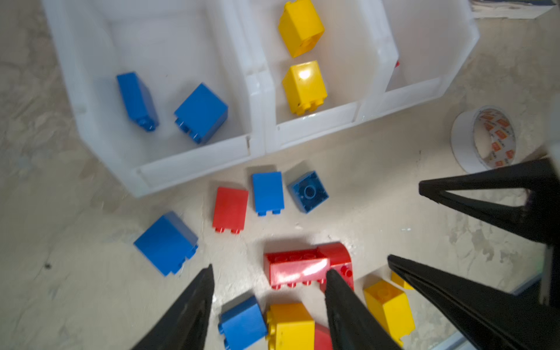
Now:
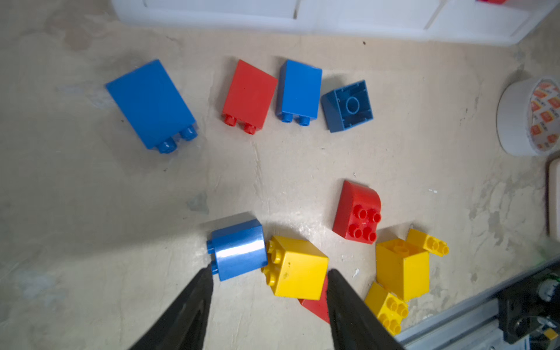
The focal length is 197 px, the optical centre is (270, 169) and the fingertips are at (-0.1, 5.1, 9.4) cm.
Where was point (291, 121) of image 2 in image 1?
[265, 214]
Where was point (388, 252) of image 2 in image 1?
[372, 298]
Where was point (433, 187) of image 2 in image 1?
[406, 225]
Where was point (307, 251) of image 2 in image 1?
[294, 319]
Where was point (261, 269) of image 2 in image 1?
[265, 338]
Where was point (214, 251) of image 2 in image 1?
[224, 332]
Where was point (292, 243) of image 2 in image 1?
[285, 310]
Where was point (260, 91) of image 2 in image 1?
[237, 203]
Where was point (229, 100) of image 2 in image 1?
[215, 218]
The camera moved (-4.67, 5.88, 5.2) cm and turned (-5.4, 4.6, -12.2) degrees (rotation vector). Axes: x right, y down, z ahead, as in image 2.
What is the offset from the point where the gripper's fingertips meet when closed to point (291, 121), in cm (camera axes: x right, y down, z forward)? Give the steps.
Same point in image 1: (265, 214)
Lens distortion: small, but non-square pixels can throw off triangulation
Estimated depth: about 16.0 cm
Right of the camera: about 1.7 cm
Down from the camera: about -3.7 cm
From the fingertips = (right, down, depth) - fingertips = (1.7, -3.7, 16.0) - (-0.1, 5.1, 9.4) = (1.8, -8.8, 6.6) cm
Between the fingers? no
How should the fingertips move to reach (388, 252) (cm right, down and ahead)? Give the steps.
Same point in image 1: (372, 298)
Lens distortion: small
Corrected for the turn = (372, 298) rotated by (5.4, -4.6, 12.2) degrees = (323, 285)
Disparity in x = 323 - 388 = -65 px
Pixels from centre = 323 - 270 = 53 px
Depth = (focal length * move right - pixels from centre * move ahead) / disparity = (197 * (-4.67) - 53 * 5.2) / (-65) = (-919.99 - 275.6) / (-65) = -1195.59 / (-65) = 18.4 cm
Right of the camera: about 11.1 cm
Down from the camera: about 7.3 cm
From the fingertips = (right, down, depth) - fingertips = (11.1, 7.3, 18.4) - (-0.1, 5.1, 9.4) = (11.2, 2.2, 9.0) cm
Between the fingers? no
